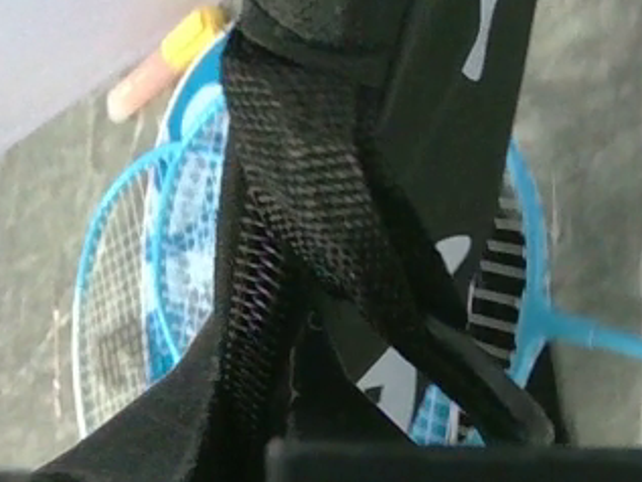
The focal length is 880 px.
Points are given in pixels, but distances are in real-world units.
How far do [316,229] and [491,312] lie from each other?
27.4 cm

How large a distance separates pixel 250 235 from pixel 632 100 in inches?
10.94

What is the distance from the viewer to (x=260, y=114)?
8.1 centimetres

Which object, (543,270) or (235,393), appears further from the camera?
(543,270)

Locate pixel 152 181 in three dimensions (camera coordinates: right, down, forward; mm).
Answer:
(-101, -36, 524)

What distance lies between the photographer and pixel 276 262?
88mm

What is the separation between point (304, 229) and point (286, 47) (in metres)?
0.02

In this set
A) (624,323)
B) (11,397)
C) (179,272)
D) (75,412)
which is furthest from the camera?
(11,397)

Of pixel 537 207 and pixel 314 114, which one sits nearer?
pixel 314 114

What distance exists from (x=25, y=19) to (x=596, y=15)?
13.45 inches

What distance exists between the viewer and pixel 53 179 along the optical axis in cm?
65.3

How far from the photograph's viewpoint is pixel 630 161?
0.33 metres

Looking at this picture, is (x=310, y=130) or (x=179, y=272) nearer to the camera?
(x=310, y=130)

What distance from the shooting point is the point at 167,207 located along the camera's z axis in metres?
0.51

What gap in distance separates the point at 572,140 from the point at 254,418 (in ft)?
0.92

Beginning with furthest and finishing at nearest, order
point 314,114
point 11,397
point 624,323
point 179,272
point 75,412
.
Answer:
point 11,397, point 75,412, point 179,272, point 624,323, point 314,114

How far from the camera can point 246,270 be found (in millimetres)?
89

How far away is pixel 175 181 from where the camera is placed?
0.51 metres

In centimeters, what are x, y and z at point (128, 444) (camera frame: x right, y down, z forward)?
(-1.9, 2.0, 8.7)

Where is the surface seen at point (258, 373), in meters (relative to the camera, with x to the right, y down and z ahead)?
(-0.007, 0.014, 0.096)

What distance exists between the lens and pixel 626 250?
32.8 cm

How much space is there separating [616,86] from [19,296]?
0.50 m

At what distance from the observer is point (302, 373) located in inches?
4.09
